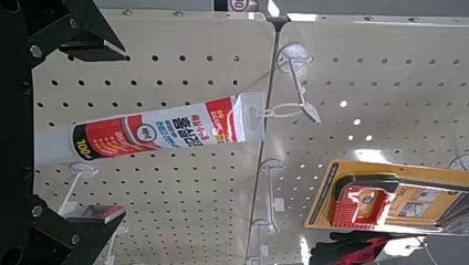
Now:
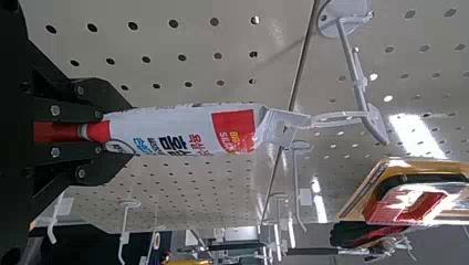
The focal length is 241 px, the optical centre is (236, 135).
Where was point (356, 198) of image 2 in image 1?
[319, 200]
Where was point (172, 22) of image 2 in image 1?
[181, 57]
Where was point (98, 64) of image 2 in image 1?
[124, 85]
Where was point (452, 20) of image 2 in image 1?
[364, 65]
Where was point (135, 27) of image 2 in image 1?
[156, 58]
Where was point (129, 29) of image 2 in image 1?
[152, 60]
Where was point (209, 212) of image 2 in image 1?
[194, 244]
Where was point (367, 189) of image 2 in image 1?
[326, 190]
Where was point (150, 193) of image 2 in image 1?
[140, 216]
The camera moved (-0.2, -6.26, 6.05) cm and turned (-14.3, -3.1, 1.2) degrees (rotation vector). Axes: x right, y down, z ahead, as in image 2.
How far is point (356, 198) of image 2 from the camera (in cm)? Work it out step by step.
Same point in image 1: (319, 200)
Lens distortion: small
Without the rotation = (319, 200) rotated by (14.3, 3.1, -1.2) degrees = (332, 137)
Shift in y = 137 − 198 = -61 px
Pixels from centre = 137 − 135 = 2 px
Depth = (focal length × move down − pixels from centre × move ahead) / shift = (241 × (-6.26) − 2 × 6.05) / (-61) = (-1508.66 − 12.1) / (-61) = -1520.76 / (-61) = 24.9 cm
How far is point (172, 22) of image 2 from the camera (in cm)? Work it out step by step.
Same point in image 1: (181, 57)
Lens distortion: small
Without the rotation = (181, 57) rotated by (14.3, 3.1, -1.2) degrees = (186, -14)
Shift in y = -14 − 22 = -36 px
Pixels from centre = -14 − 135 = -149 px
Depth = (focal length × move down − pixels from centre × move ahead) / shift = (241 × (-6.26) − (-149) × 6.05) / (-36) = (-1508.66 − (-901.45)) / (-36) = -607.21 / (-36) = 16.9 cm
